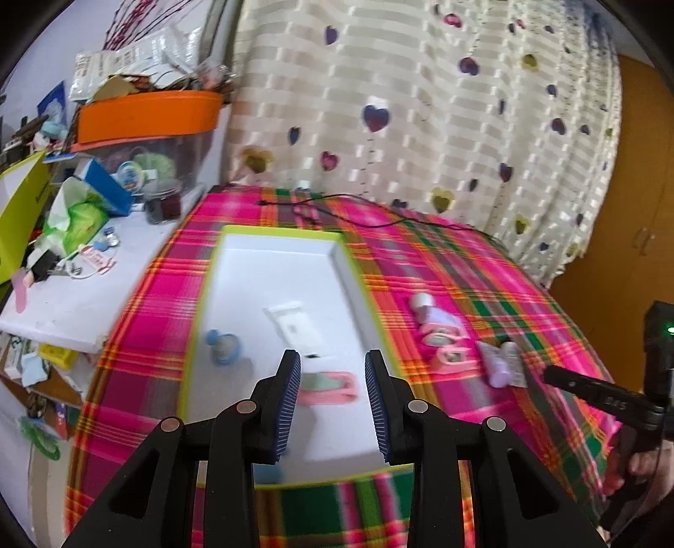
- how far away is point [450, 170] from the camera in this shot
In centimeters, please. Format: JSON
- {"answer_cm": 61.2}
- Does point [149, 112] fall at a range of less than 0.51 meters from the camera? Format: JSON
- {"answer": true}
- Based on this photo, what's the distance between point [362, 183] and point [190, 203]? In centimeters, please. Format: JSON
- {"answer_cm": 39.4}
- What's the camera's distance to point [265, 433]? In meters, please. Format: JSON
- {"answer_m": 0.069}
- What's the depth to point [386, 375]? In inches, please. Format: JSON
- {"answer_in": 3.8}
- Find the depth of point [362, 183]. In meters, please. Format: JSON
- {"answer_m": 0.592}
